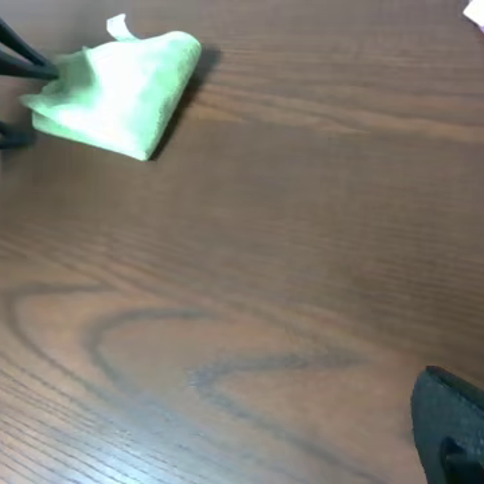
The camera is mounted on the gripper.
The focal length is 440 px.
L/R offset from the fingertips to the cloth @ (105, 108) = Left: 83 millimeters
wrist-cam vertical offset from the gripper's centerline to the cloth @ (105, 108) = Up: 16 millimeters
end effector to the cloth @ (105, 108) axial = 334 millimeters
